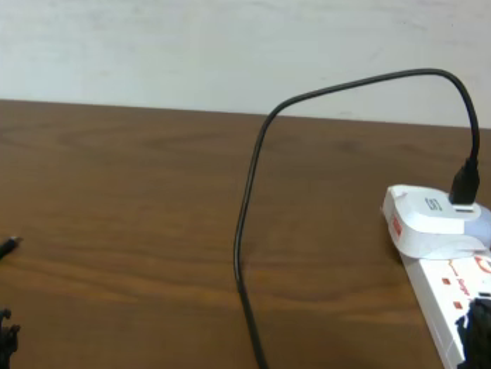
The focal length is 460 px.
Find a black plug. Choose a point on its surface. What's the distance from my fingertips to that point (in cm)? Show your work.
Where the fingertips would meet: pixel (222, 351), depth ≈ 9.5 cm
Black plug: pixel (463, 190), depth ≈ 34.7 cm
Ahead = object depth - fingertip depth = 34.7 - 9.5 = 25.2 cm
Right of the fingertips ≈ 18.4 cm
Down from the fingertips ≈ -3.0 cm
Total distance = √(ahead² + right² + down²) = √(25.2² + 18.4² + (-3.0)²) = 31.3 cm
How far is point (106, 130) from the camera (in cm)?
55.7
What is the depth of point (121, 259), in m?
0.36
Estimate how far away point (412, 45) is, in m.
0.55
